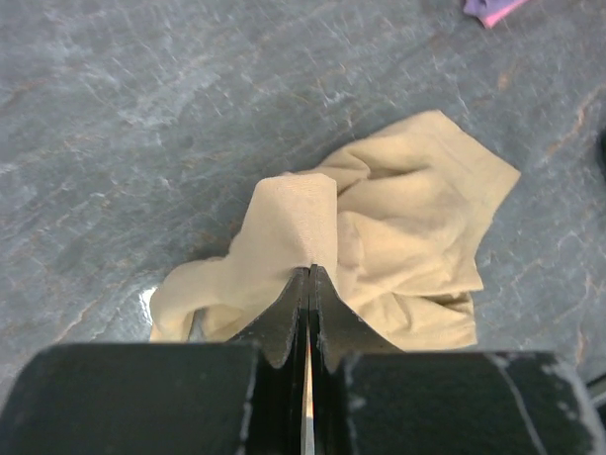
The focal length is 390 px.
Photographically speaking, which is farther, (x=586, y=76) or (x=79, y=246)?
(x=586, y=76)

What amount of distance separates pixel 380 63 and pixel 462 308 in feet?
0.87

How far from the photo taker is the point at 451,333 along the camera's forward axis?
355mm

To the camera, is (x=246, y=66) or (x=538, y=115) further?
(x=538, y=115)

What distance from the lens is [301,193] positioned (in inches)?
6.62

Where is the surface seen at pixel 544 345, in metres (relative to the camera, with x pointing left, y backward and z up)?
(-0.278, -0.435, -0.136)

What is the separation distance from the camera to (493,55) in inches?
17.28

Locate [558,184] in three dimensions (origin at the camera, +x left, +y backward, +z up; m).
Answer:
(-0.303, -0.447, 0.051)

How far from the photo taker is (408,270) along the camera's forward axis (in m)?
0.33

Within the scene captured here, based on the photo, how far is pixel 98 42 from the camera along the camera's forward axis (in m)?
0.36

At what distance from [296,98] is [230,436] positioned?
393 millimetres

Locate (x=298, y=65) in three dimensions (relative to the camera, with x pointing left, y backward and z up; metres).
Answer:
(0.005, -0.397, 0.166)

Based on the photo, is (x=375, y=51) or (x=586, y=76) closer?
(x=375, y=51)

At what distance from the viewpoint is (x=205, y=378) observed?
0.03 meters

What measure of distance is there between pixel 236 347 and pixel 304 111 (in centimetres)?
38.4

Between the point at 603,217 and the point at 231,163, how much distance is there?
0.45 metres

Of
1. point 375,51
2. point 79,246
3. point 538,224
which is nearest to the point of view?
point 79,246

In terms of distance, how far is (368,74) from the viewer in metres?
0.41

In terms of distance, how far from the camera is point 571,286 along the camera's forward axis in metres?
0.45

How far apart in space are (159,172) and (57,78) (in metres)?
0.12

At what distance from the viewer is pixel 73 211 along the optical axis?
0.35 m

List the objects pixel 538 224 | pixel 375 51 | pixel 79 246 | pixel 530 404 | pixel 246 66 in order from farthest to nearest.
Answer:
pixel 538 224 → pixel 375 51 → pixel 246 66 → pixel 79 246 → pixel 530 404

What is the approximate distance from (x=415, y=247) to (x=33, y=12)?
0.40 m
